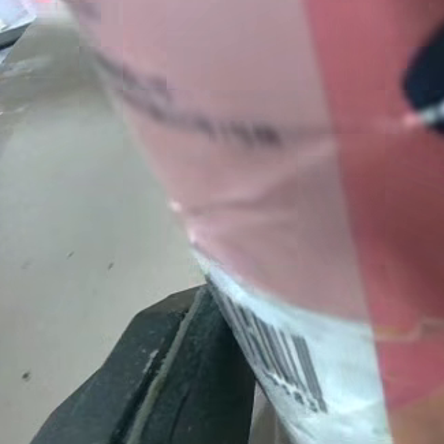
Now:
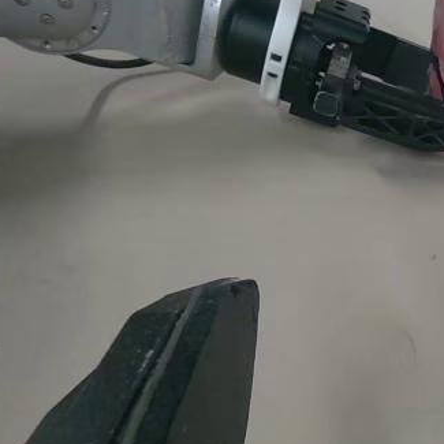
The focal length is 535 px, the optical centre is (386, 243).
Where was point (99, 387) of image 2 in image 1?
on the gripper
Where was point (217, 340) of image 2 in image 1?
on the gripper
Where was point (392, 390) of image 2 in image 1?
out of view
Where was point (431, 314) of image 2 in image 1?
out of view
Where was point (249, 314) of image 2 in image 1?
on the gripper
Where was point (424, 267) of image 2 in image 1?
out of view
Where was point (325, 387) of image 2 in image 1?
out of view
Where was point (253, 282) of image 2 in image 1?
on the gripper
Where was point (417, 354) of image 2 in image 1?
out of view
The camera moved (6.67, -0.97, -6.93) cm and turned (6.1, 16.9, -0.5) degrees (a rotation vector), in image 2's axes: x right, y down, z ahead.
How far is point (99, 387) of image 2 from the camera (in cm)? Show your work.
In image 1: it moves with the camera, so can't triangulate
Depth by eye ≈ 6.0 cm
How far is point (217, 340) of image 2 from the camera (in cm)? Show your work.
In image 1: it moves with the camera, so can't triangulate
Depth by eye ≈ 7.4 cm
